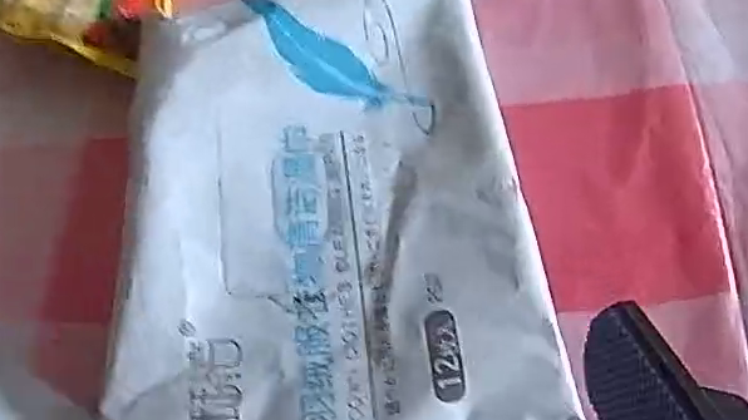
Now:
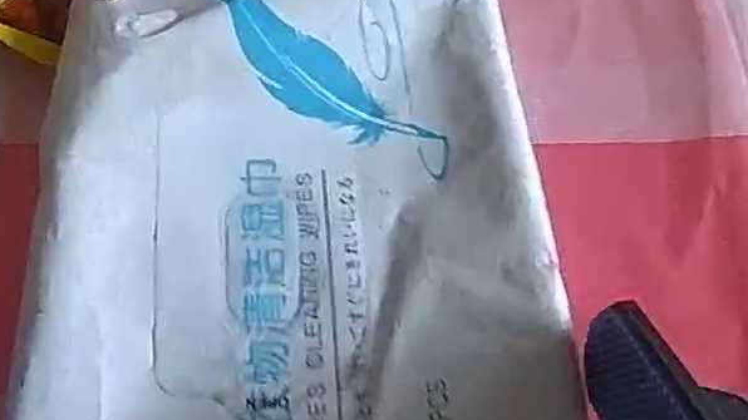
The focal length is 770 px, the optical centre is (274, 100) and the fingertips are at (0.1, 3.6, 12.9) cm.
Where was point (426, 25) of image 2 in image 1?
[415, 22]
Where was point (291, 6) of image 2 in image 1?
[311, 15]
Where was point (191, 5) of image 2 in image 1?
[235, 19]
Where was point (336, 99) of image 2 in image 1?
[349, 80]
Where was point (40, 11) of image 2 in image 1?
[116, 34]
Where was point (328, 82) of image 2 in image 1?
[342, 68]
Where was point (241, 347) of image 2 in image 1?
[288, 260]
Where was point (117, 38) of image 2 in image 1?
[183, 44]
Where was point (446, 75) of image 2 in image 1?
[431, 57]
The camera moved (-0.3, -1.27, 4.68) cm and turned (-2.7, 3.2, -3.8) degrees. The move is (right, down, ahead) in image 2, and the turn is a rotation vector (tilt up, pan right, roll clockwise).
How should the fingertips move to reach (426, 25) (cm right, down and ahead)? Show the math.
Match in image 1: (415, 22)
Lens distortion: small
With the camera's turn undone = (415, 22) rotated by (2.7, -3.2, 3.8) degrees = (378, -6)
Parallax in x = 378 - 426 = -48 px
Pixels from centre = 378 - 274 = 104 px
Depth = (focal length * move right - pixels from centre * move ahead) / parallax = (770 * (-0.3) - 104 * 4.68) / (-48) = (-231 - 486.72) / (-48) = -717.72 / (-48) = 15.0 cm
Right of the camera = (x - centre x) * depth / focal length = (426 - 274) * 15.0 / 770 = 3.0 cm
Down from the camera = (y - centre y) * depth / focal length = (25 - 100) * 15.0 / 770 = -1.5 cm
Offset = (right, down, depth) - fingertips = (3.0, -1.5, 15.0) - (0.1, 3.6, 12.9) = (2.9, -5.1, 2.1) cm
Would the fingertips close on that exact spot? no
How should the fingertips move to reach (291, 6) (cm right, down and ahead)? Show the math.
Match in image 1: (311, 15)
Lens distortion: small
With the camera's turn undone = (311, 15) rotated by (2.7, -3.2, 3.8) degrees = (275, -21)
Parallax in y = -21 - 6 = -27 px
Pixels from centre = -21 - 100 = -121 px
Depth = (focal length * move down - pixels from centre * move ahead) / parallax = (770 * (-1.27) - (-121) * 4.68) / (-27) = (-977.9 - (-566.28)) / (-27) = -411.62 / (-27) = 15.2 cm
Right of the camera = (x - centre x) * depth / focal length = (291 - 274) * 15.2 / 770 = 0.3 cm
Down from the camera = (y - centre y) * depth / focal length = (6 - 100) * 15.2 / 770 = -1.9 cm
Offset = (right, down, depth) - fingertips = (0.3, -1.9, 15.2) - (0.1, 3.6, 12.9) = (0.2, -5.5, 2.3) cm
Would the fingertips close on that exact spot? no
